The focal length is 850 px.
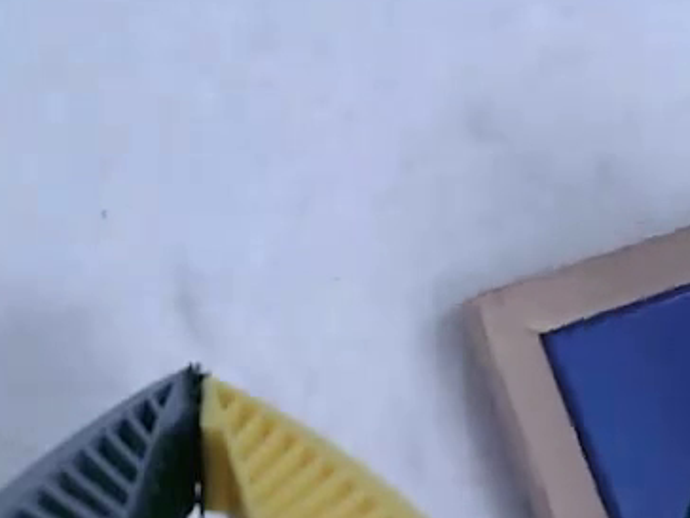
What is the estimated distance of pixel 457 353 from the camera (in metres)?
0.17

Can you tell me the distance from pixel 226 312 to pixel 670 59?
0.10m

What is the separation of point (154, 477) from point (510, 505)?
8.1 centimetres

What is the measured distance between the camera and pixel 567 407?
15.9cm

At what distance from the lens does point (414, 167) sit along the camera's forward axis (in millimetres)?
171

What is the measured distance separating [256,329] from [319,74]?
0.172 ft

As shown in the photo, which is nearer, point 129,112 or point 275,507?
point 275,507

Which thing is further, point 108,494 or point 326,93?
point 326,93

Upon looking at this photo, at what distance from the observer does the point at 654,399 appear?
0.524 feet

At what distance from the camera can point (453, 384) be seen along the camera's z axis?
0.541 feet

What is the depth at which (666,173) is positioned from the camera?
176mm

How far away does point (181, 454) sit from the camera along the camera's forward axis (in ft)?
0.38

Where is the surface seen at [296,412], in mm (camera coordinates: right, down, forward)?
(-9, 29, 161)

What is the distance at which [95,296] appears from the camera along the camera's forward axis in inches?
6.29

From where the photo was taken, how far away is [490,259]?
16.9 cm

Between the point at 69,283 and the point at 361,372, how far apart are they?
58mm

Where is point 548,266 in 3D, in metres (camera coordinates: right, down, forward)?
(0.039, 0.001, 0.170)

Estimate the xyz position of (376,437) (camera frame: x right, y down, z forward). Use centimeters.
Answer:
(0.6, 3.3, 16.2)

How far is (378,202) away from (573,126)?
0.04 metres

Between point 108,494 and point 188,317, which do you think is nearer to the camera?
point 108,494
